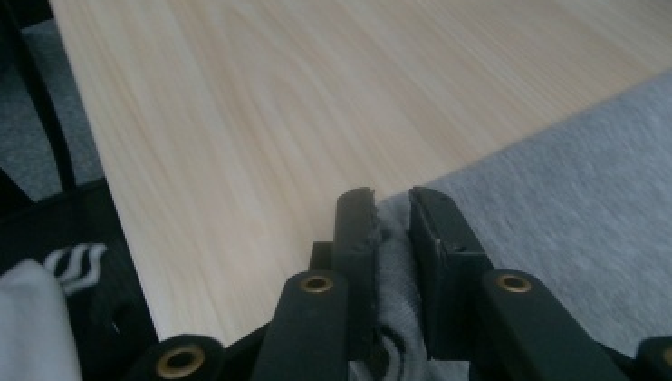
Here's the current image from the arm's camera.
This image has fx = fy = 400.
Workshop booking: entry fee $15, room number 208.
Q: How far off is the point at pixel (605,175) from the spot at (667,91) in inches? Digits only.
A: 2.2
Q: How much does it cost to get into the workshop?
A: $15
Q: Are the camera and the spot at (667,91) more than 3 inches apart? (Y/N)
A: Y
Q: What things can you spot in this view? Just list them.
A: black gripper, grey cloth, wooden tabletop, black item with white marking, pale item at lower left
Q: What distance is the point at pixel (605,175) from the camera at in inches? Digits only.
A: 4.3
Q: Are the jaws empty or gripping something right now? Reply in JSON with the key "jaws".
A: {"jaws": "gripping something"}
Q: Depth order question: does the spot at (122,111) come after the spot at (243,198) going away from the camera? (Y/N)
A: Y
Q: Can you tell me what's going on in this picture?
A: A black gripper is pinching a piece of grey cloth on a light wooden tabletop.
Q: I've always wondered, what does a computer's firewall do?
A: It filters network traffic to block unwanted connections.
